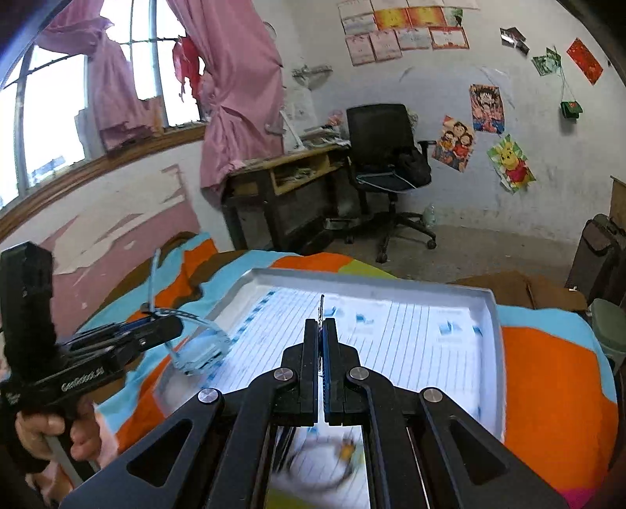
Give the pixel coordinates of the tray.
<491, 333>
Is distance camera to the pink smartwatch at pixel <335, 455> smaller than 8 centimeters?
I can't spot any pink smartwatch.
